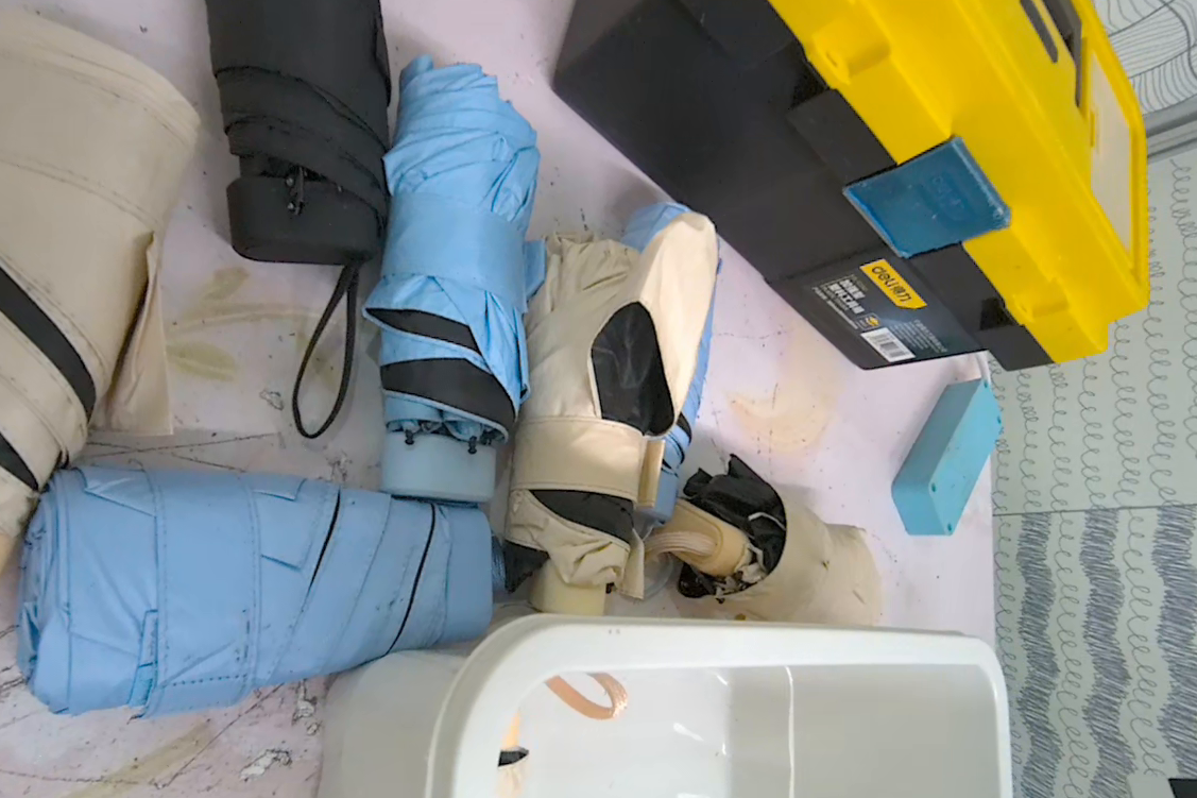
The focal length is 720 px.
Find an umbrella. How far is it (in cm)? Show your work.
Pixel: (456, 285)
Opposite edges: (427, 496), (482, 73)
Size in the image = sqrt((482 - 427)**2 + (496 - 73)**2) = 427 px
Real size ~ 16.4 cm
Distance = focal length * real size / size in the image = 720 * 16.4 / 427 = 27.7 cm
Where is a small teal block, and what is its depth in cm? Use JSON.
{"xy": [958, 439], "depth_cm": 59.1}
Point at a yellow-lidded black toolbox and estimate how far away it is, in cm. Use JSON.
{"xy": [838, 50], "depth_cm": 30.8}
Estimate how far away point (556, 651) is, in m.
0.175
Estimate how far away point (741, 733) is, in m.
0.413
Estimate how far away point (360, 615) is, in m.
0.260
